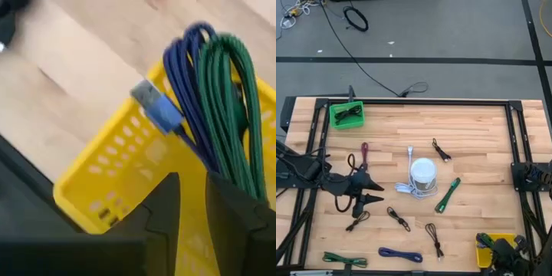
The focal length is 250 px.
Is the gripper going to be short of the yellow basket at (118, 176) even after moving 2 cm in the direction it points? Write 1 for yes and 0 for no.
1
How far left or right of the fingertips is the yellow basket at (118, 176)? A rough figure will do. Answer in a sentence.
That's 5 cm to the left.
